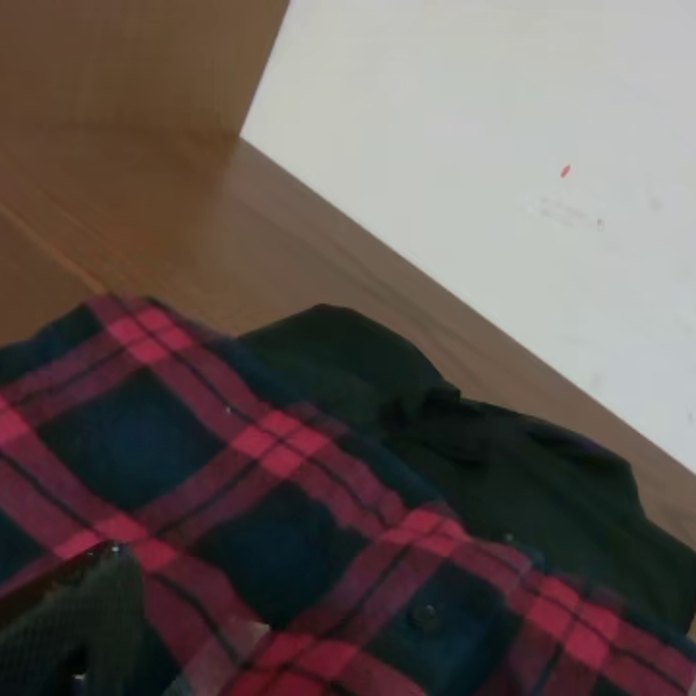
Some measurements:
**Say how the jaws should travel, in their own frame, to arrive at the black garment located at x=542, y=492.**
right 71 mm, down 179 mm, forward 240 mm

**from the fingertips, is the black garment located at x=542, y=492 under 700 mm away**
yes

